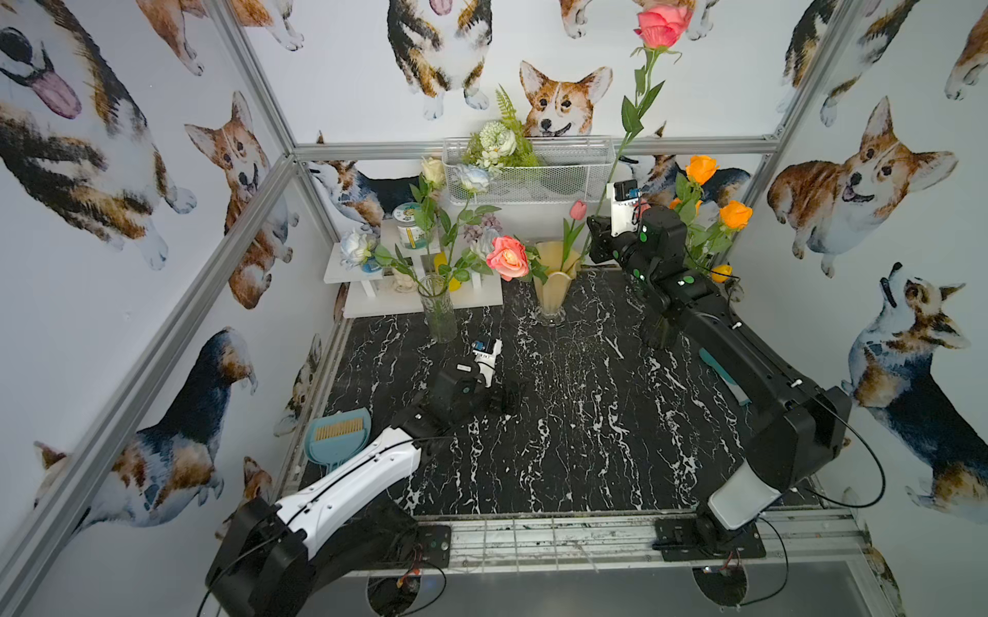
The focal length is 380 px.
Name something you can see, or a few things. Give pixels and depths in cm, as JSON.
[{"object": "white tiered shelf", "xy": [407, 268], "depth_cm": 89.0}, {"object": "yellow bottle under shelf", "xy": [454, 285], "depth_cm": 115.4}, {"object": "clear ribbed glass vase", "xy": [442, 324], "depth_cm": 101.1}, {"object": "green fern white flower bouquet", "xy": [502, 143], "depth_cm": 78.9}, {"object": "clear jar green lid", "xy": [409, 233], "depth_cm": 93.3}, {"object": "small glass jar under shelf", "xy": [400, 283], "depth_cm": 117.4}]
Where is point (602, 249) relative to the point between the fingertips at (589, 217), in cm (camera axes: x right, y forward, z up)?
1.1, -7.3, -7.3
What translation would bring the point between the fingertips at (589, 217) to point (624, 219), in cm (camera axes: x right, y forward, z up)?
4.3, -9.7, -2.5
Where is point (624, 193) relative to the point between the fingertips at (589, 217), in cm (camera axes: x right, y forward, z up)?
3.3, -13.2, 1.0
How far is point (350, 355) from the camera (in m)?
1.048
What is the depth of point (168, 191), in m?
0.611
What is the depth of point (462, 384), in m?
0.615
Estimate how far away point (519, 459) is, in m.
0.864
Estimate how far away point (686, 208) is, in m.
0.841
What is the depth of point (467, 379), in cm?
61.3
